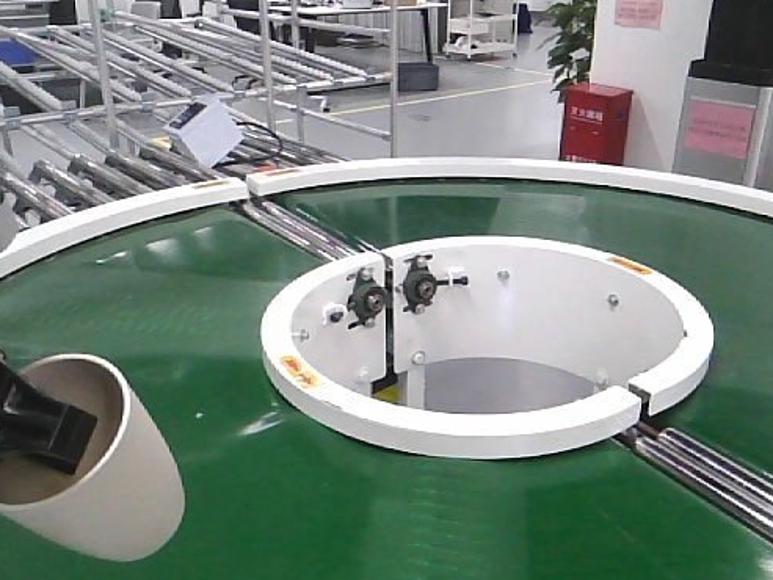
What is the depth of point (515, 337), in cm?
141.7
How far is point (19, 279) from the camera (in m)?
1.314
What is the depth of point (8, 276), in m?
1.297
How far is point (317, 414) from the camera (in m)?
0.910
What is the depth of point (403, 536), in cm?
75.2
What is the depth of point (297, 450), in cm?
87.4
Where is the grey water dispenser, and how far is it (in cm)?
(750, 119), 332.0 cm
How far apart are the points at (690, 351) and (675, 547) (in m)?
0.342
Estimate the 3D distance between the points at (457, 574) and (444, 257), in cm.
73.1
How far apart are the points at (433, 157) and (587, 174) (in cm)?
36.5
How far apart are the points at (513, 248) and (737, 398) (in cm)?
49.2
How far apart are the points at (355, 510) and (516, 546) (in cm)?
16.7
